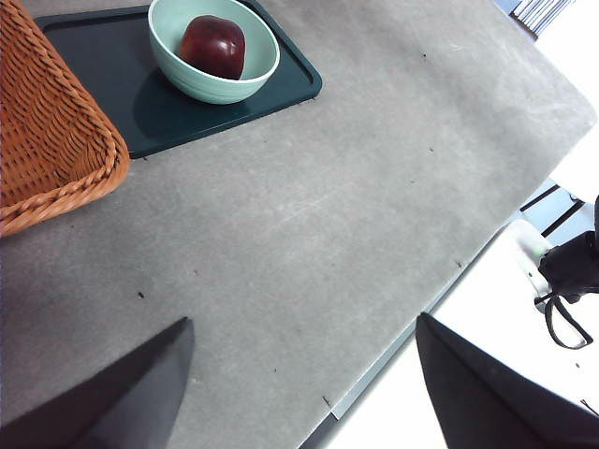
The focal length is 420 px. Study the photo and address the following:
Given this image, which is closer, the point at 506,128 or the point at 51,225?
the point at 51,225

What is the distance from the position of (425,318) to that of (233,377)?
0.740 ft

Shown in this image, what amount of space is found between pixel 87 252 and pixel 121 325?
0.060m

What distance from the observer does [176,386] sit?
108 millimetres

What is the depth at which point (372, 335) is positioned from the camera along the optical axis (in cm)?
37.2

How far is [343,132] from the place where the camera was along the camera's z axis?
1.603 ft

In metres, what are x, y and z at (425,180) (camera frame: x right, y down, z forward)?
(0.142, -0.054, 0.507)

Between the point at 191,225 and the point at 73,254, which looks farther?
the point at 191,225

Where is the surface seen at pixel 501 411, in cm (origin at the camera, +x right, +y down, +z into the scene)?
(3.5, 3.4, 7.7)

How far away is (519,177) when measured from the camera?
59.6 centimetres

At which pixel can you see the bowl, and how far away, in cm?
(169, 28), 40.9 cm

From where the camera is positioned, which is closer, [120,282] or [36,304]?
[36,304]

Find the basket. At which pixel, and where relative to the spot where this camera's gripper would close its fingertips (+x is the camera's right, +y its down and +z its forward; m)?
(51, 140), offset (-0.187, -0.092, 0.189)

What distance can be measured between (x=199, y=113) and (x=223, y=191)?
0.087 metres

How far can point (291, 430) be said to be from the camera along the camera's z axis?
0.306 m

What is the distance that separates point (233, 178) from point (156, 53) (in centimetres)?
12.6

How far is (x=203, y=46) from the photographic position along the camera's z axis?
384mm

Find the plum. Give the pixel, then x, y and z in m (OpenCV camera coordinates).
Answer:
(213, 45), at (-0.083, -0.162, 0.384)

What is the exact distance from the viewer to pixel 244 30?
1.434ft

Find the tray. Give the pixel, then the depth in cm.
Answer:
(141, 104), 38.7 cm

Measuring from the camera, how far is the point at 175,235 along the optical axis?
1.121 feet
